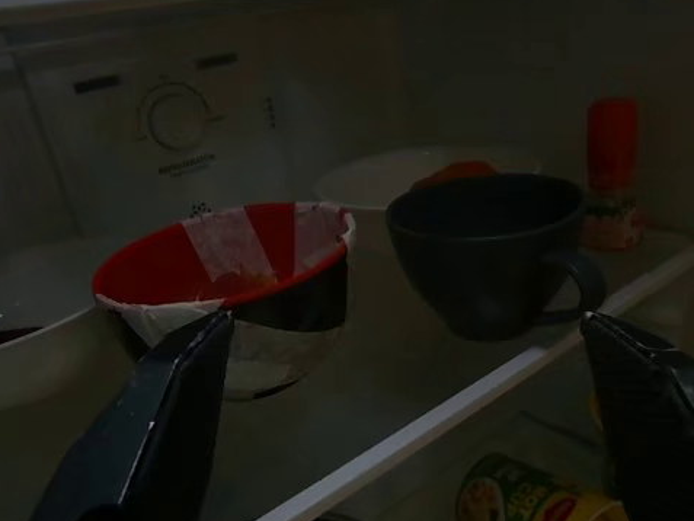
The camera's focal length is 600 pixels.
Along the viewing direction, how far away is the red bowl at (230, 264)? Don't use digits. Thirty-three centimetres.
I'd like to know the distance between the red bowl at (230, 264) and point (236, 246). Don't use digits. One centimetre.
How far does point (197, 169) lie from the point of view of this shot? Don't use digits. Forty-seven centimetres.
